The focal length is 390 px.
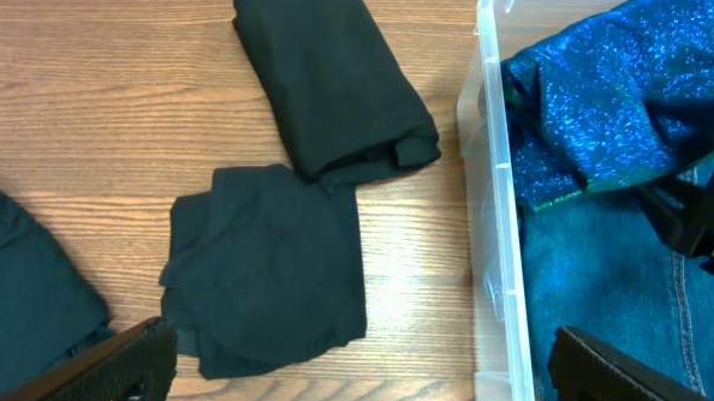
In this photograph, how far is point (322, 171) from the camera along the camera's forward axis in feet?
1.107

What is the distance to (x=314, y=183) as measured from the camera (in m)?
0.349

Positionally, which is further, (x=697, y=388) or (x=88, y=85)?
(x=88, y=85)

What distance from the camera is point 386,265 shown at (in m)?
0.364

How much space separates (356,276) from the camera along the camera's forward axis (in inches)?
13.17

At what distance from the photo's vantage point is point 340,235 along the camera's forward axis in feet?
1.121

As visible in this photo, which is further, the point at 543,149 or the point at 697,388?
the point at 697,388

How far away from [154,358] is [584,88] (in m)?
0.268

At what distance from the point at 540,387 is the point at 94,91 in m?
0.504

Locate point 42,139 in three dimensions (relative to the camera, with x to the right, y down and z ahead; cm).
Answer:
(-31.4, -6.1, 39.1)

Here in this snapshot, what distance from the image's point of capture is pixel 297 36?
0.364m

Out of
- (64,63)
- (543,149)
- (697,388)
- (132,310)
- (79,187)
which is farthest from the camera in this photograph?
(64,63)

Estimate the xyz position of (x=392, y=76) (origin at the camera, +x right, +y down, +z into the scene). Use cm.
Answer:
(3.3, -11.5, 35.9)

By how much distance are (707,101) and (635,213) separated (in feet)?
0.405

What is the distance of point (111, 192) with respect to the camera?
1.238 feet

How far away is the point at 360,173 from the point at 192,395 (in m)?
0.239

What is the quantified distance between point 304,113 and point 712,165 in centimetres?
34.7

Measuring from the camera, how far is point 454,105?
16.31 inches

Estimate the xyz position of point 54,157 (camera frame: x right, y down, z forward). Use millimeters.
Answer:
(-298, -42, 386)

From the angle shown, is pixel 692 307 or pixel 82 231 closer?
pixel 692 307

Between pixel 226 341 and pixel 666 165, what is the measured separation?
1.095ft

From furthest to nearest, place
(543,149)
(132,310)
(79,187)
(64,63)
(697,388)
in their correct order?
(64,63)
(79,187)
(132,310)
(697,388)
(543,149)

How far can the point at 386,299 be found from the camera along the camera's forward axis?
0.356 metres
